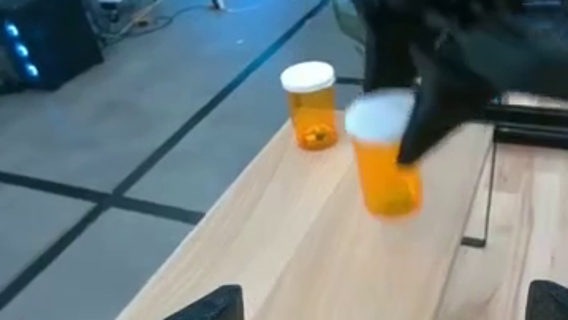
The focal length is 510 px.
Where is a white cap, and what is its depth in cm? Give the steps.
Pixel: (309, 76)
Opposite edges: (280, 77), (334, 77)
Size in the image = 334 - 280 = 54 px
Actual size ~ 4.6 cm
Distance from the camera = focal length * actual size / size in the image = 510 * 4.6 / 54 = 43.4 cm
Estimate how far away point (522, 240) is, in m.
0.556
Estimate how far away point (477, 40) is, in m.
0.204
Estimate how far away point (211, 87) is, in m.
2.850
